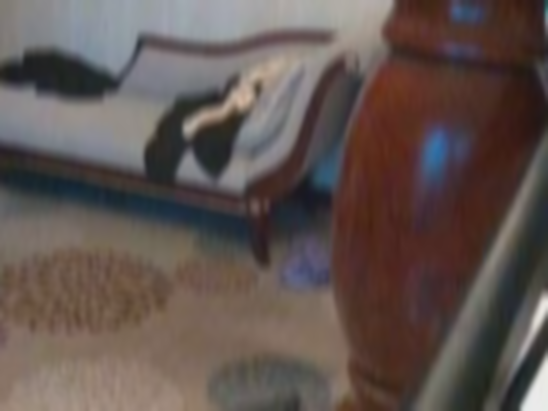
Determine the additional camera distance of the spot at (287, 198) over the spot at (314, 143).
Roughly 0.80 m.
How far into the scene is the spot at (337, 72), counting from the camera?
Roughly 2.62 m.
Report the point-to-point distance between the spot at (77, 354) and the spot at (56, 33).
Roughly 1.93 m.
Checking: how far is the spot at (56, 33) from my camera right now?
Roughly 3.73 m.
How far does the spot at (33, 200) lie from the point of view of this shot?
Roughly 3.32 m.
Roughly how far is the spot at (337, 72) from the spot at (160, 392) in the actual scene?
Roughly 1.21 m.
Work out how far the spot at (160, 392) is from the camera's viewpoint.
Roughly 2.16 m.
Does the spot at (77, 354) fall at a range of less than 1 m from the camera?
No.
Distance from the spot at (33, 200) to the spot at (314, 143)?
Roughly 1.26 m.
